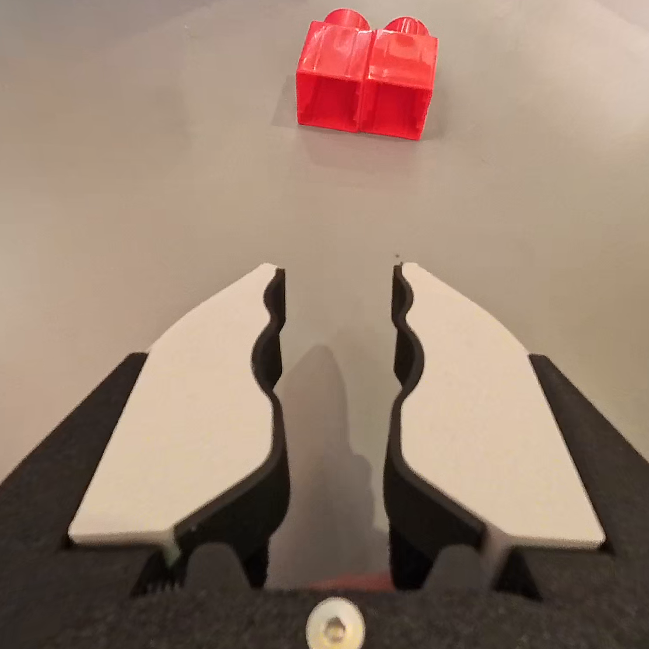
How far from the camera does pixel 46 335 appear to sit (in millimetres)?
191

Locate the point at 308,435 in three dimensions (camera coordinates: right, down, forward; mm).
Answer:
(-5, 41, 177)

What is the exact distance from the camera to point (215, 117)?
24.0 centimetres

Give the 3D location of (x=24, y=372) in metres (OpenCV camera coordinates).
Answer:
(-0.114, 0.018, 0.185)

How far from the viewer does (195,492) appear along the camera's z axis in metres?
0.069

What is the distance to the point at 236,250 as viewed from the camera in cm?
20.8

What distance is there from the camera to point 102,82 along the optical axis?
9.79 inches

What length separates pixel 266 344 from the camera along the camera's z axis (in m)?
0.098

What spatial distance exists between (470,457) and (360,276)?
138 mm

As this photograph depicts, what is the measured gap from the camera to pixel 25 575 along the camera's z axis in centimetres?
6.0

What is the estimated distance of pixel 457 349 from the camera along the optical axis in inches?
3.69

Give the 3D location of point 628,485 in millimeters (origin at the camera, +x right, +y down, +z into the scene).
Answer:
(45, 23, 68)

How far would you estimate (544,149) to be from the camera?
23.5 centimetres
